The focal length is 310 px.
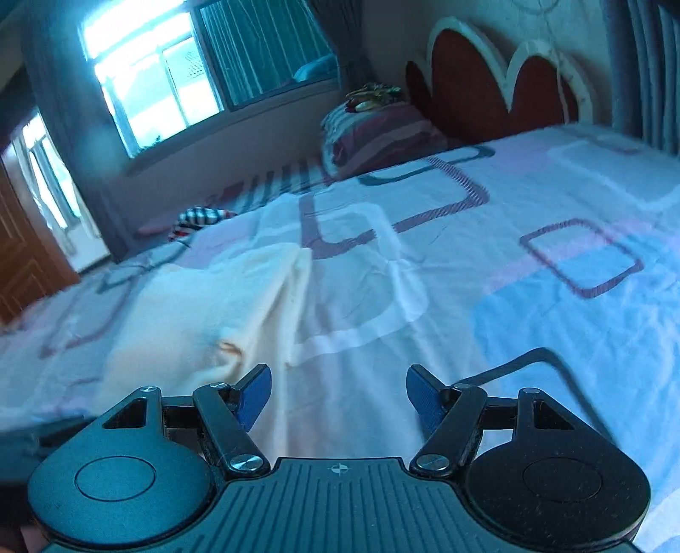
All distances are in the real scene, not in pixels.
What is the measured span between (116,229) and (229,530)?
93.63 inches

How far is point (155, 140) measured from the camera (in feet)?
6.212

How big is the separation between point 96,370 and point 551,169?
69.5 cm

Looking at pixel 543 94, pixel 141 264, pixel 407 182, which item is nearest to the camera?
pixel 407 182

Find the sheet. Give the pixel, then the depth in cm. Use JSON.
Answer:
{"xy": [510, 277], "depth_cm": 24.5}

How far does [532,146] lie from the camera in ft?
1.492

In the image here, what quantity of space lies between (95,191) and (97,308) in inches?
72.14

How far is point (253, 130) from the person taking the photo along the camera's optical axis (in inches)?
69.31

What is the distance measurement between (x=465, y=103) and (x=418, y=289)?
51.37 inches

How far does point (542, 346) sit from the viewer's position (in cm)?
18.5

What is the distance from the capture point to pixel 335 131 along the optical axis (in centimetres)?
137.7

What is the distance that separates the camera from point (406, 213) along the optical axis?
37.9cm

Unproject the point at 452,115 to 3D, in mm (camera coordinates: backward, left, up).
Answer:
(-1298, -556, 861)

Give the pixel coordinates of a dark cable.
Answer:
[523, 362]

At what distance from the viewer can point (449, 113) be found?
1.311m

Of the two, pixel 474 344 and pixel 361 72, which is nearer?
pixel 474 344

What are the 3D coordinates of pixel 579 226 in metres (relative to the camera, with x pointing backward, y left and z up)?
(-0.263, -0.259, 0.072)

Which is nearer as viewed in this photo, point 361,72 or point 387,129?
point 387,129

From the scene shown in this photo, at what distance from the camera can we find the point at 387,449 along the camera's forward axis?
16.9 centimetres

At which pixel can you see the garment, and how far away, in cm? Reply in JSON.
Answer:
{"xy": [204, 311], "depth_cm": 26.9}
